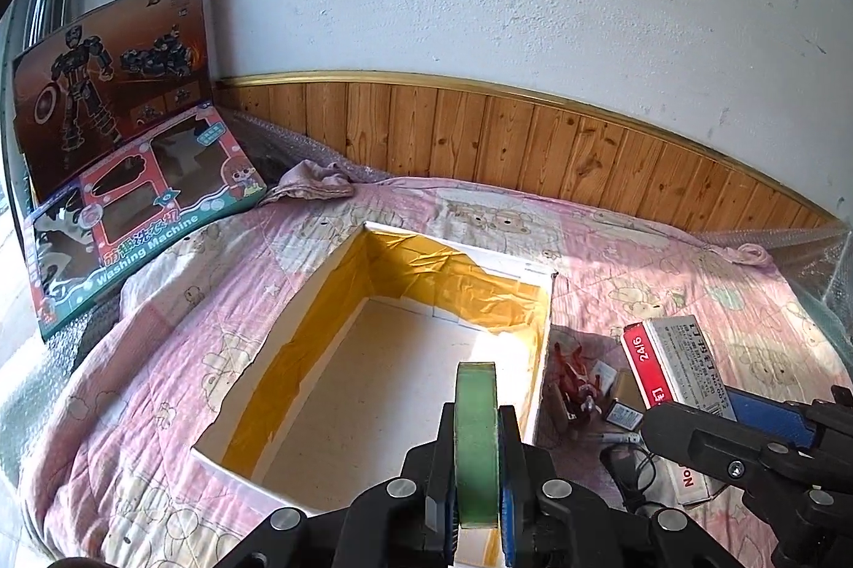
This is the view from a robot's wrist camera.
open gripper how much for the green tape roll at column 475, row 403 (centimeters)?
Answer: about 1.0 centimeters
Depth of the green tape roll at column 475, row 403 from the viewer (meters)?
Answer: about 0.093 meters
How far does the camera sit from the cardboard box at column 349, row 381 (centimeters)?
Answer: about 39.4 centimeters
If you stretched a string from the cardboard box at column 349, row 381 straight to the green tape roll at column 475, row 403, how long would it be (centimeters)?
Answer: about 33.6 centimeters
